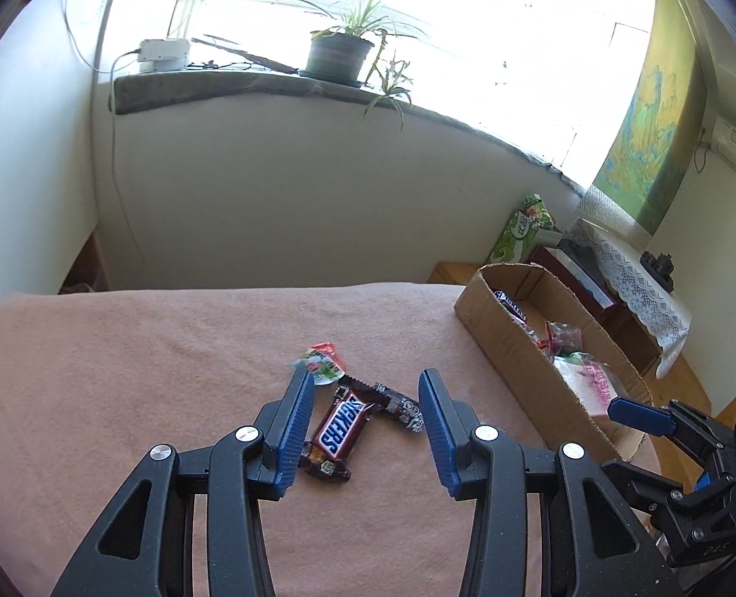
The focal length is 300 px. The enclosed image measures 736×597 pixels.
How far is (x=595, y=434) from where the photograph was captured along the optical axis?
6.98 inches

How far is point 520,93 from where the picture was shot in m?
1.32

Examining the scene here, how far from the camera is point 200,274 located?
66.8 centimetres

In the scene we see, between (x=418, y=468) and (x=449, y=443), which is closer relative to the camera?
(x=449, y=443)

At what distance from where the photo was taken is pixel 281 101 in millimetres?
472

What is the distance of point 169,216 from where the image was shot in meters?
0.53

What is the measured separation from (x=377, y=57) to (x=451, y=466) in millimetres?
595

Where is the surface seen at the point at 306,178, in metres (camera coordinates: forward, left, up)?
(0.606, 0.133, 0.262)

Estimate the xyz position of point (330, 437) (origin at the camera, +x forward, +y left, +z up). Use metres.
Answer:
(0.182, 0.025, -0.092)

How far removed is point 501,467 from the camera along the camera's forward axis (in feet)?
0.20

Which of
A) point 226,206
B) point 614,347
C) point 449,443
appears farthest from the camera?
point 226,206

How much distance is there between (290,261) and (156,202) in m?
0.37

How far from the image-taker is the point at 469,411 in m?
0.09

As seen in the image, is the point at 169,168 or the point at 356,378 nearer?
the point at 356,378

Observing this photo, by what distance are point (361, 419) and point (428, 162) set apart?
66.2 centimetres

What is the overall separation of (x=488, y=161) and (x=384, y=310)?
0.66m

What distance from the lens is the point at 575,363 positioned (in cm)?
27.2

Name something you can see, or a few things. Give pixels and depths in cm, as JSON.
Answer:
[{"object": "pink cloth", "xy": [129, 366], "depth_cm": 17.8}]
